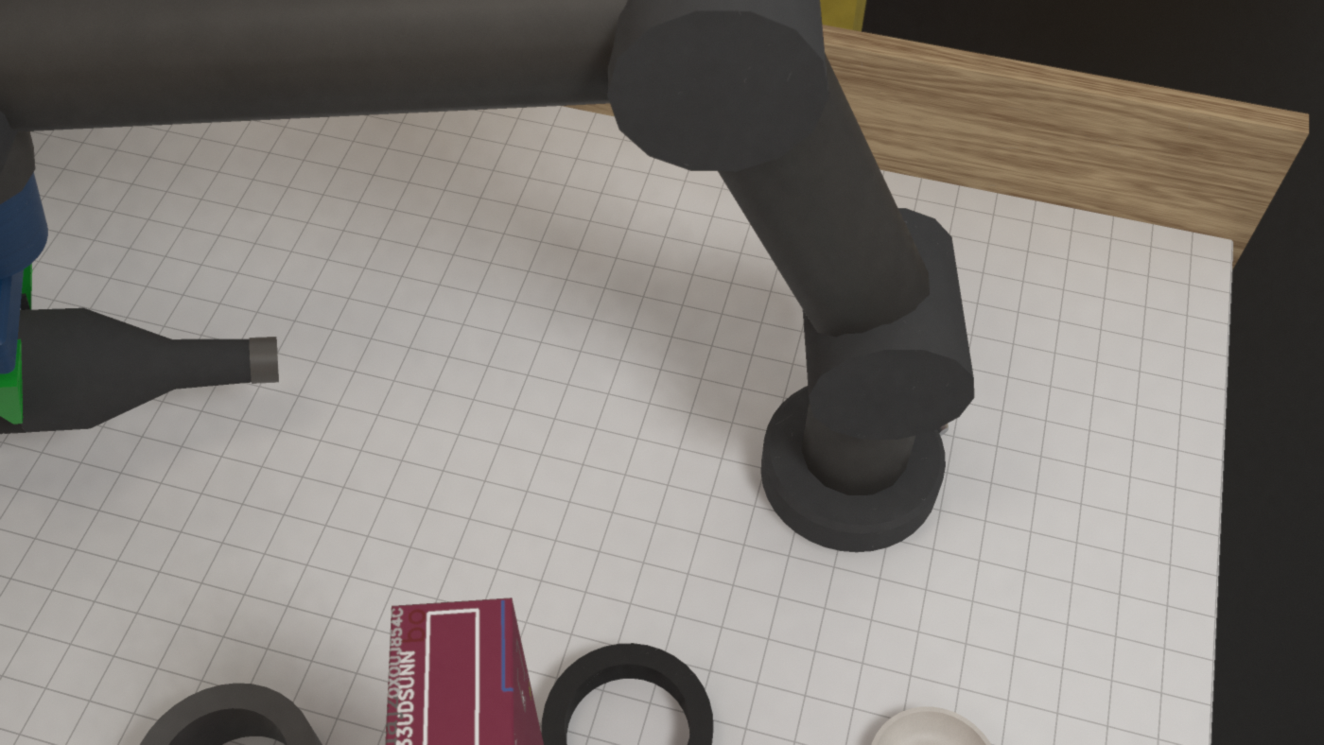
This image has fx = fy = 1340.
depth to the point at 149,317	100.7 cm
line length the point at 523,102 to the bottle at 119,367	36.6 cm
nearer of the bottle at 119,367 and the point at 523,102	the point at 523,102
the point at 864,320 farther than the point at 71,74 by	13.2 cm
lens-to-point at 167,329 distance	100.0 cm
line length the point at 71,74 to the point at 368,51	13.5 cm
